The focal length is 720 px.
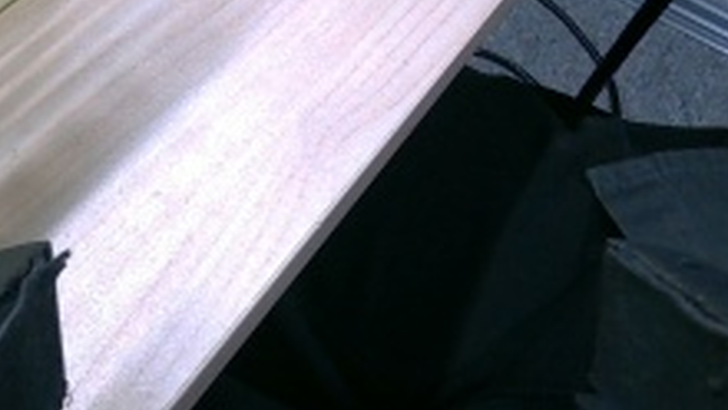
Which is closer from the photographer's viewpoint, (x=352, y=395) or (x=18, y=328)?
(x=18, y=328)

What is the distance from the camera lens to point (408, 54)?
168 mm

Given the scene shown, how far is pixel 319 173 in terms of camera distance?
0.480 feet

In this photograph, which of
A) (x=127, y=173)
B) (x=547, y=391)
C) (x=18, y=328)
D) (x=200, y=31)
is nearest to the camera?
(x=18, y=328)

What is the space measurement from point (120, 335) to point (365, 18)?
9.4 centimetres

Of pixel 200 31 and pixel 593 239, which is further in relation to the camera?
pixel 593 239

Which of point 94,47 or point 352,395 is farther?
point 352,395

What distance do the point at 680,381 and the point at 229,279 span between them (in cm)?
7.6

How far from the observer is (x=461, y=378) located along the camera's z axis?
0.851 feet

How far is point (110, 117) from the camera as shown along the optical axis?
14.2 cm

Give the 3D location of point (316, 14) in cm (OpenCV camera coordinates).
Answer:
(-1.2, -4.4, 16.9)

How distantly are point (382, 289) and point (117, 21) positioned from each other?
0.148 m

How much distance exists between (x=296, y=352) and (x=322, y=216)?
13.0 centimetres

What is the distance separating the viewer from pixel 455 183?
0.285 m

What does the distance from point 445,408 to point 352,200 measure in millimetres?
129

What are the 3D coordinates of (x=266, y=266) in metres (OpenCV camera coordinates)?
(-0.018, 0.011, 0.133)

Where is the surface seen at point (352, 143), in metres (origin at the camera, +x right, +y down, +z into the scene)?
(-0.003, -0.013, 0.152)

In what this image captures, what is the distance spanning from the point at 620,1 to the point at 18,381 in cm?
139.5

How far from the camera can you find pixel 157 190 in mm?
136

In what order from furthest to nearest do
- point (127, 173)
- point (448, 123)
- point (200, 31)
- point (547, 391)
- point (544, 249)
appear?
point (448, 123) > point (544, 249) > point (547, 391) > point (200, 31) > point (127, 173)

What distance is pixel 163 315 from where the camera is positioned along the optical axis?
124 mm

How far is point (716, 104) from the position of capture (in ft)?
4.081

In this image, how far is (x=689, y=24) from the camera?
133.5 centimetres
